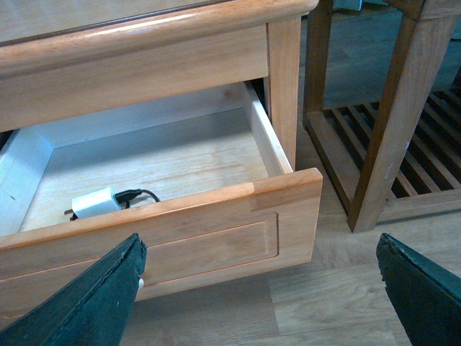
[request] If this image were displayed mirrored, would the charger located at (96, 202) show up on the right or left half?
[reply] right
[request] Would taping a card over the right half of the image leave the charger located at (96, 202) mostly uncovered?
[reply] yes
